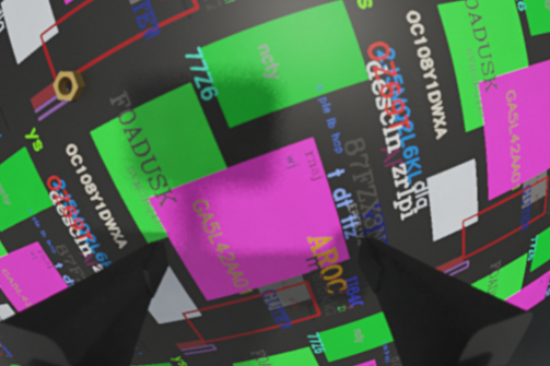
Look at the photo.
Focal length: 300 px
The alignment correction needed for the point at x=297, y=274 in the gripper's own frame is 1.9 cm right and 2.3 cm down.
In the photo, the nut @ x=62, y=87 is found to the left of the gripper.
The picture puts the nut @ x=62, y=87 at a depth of 11.6 cm.
